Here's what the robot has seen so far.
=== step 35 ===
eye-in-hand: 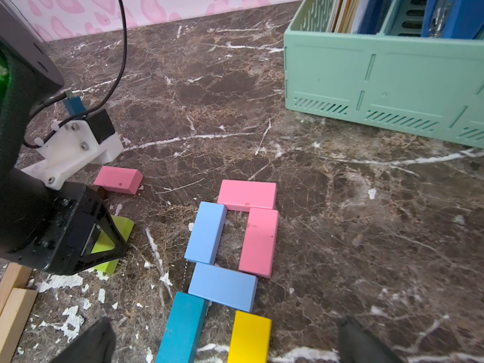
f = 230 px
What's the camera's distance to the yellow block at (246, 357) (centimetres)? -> 18.2
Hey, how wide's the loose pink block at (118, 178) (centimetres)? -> 3.2
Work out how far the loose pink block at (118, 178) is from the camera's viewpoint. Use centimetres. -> 30.2
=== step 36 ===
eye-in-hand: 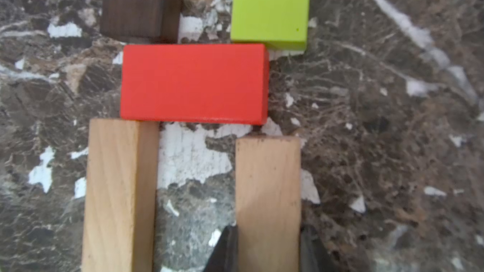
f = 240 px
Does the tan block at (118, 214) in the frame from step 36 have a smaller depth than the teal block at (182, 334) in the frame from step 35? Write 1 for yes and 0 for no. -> 1
